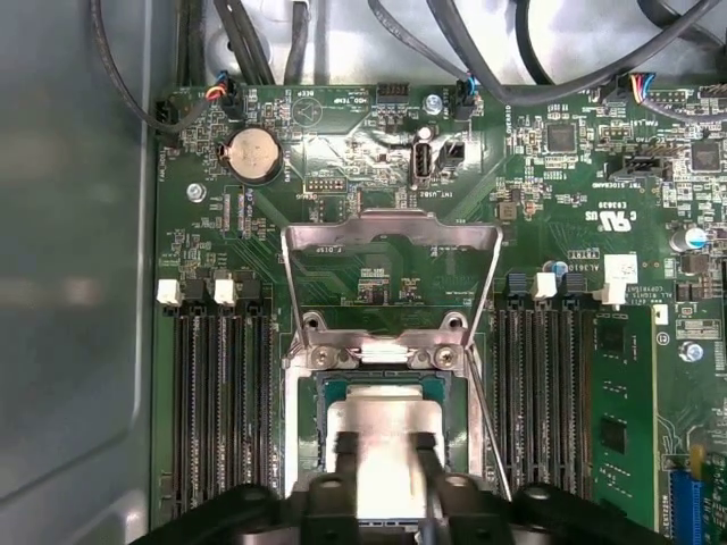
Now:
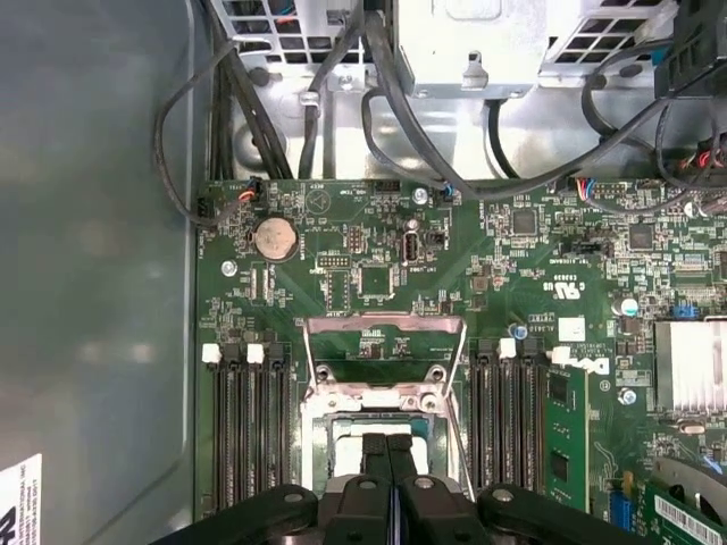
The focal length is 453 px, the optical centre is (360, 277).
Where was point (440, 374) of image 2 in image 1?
[458, 323]
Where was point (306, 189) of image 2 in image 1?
[292, 96]
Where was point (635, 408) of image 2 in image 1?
[701, 366]
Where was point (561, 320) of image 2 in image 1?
[608, 257]
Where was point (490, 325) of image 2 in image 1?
[519, 264]
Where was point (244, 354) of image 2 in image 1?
[211, 294]
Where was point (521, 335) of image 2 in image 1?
[561, 271]
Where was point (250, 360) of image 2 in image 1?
[218, 300]
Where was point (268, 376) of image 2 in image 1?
[243, 323]
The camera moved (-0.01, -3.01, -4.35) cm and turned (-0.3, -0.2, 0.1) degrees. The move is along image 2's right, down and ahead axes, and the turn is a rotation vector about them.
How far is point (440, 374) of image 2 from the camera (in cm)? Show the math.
In image 1: (458, 323)
Lens distortion: small
With the camera's turn undone = (458, 323) rotated by (0.3, 0.2, -0.1) degrees = (460, 320)
Shift in y = 320 − 374 = -54 px
Pixels from centre = 320 − 277 = 43 px
Depth = (focal length × move down − pixels from centre × move ahead) ÷ shift = (453 × (-3.01) − 43 × (-4.35)) ÷ (-54) = (-1363.53 − (-187.05)) ÷ (-54) = -1176.48 ÷ (-54) = 21.8 cm
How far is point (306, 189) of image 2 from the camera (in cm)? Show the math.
In image 1: (292, 96)
Lens distortion: small
With the camera's turn undone = (292, 96) rotated by (0.3, 0.2, -0.1) degrees = (293, 93)
Shift in y = 93 − 189 = -96 px
Pixels from centre = 93 − 277 = -184 px
Depth = (focal length × move down − pixels from centre × move ahead) ÷ shift = (453 × (-3.01) − (-184) × (-4.35)) ÷ (-96) = (-1363.53 − 800.4) ÷ (-96) = -2163.93 ÷ (-96) = 22.5 cm
